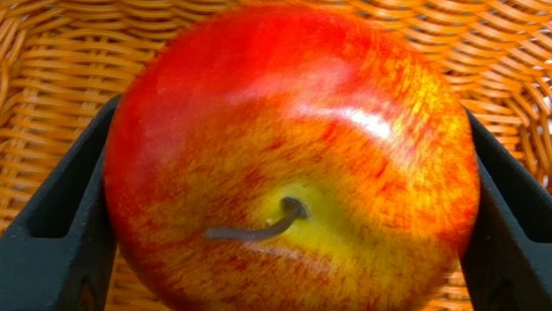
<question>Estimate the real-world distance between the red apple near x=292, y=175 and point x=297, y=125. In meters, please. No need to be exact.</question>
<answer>about 0.01 m</answer>
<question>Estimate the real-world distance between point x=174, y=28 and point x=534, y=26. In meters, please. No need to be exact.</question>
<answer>about 0.14 m</answer>
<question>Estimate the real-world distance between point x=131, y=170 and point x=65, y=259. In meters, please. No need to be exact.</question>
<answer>about 0.02 m</answer>
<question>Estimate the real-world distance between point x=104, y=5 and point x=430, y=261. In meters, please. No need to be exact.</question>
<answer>about 0.15 m</answer>
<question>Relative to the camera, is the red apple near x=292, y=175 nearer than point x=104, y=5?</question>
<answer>yes</answer>
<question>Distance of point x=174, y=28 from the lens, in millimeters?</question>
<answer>about 177 mm</answer>
